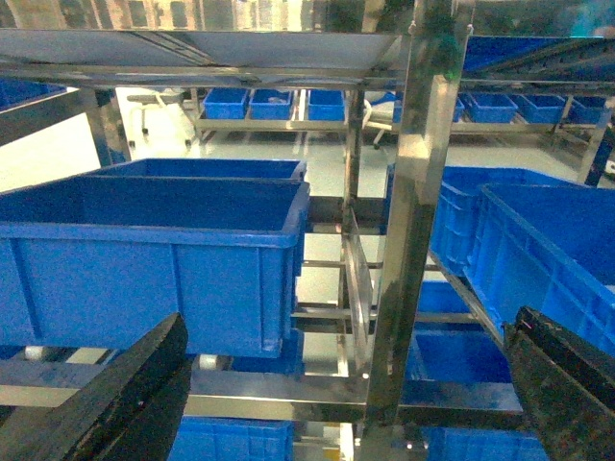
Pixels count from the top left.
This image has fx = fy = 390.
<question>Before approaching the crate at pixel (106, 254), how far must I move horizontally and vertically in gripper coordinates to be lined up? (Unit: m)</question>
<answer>left: 0.249 meters, down: 0.174 meters</answer>
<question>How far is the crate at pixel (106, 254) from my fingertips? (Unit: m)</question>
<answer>approximately 0.430 meters</answer>
